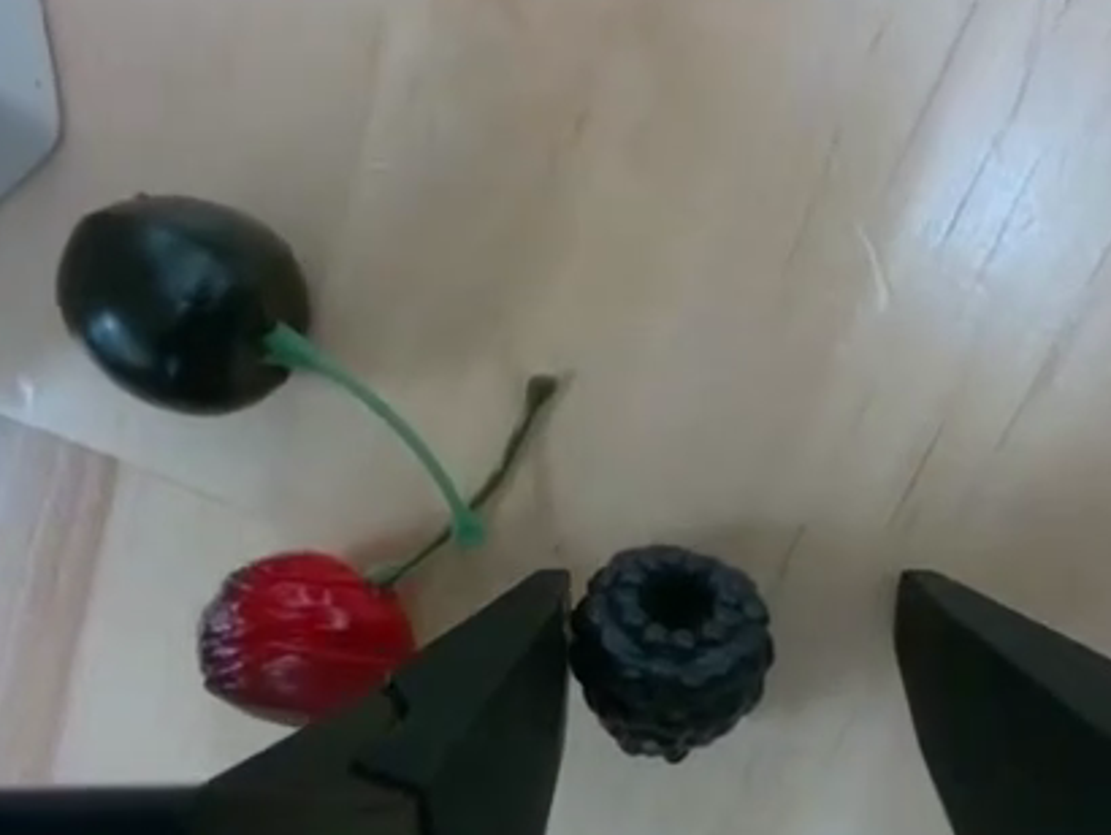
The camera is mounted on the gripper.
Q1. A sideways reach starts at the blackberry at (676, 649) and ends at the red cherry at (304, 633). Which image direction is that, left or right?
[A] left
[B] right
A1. A

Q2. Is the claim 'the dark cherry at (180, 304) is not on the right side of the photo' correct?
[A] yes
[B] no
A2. A

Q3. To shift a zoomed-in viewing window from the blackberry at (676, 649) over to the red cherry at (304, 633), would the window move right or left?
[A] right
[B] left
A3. B

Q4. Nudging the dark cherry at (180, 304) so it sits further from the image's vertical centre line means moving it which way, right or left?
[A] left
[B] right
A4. A

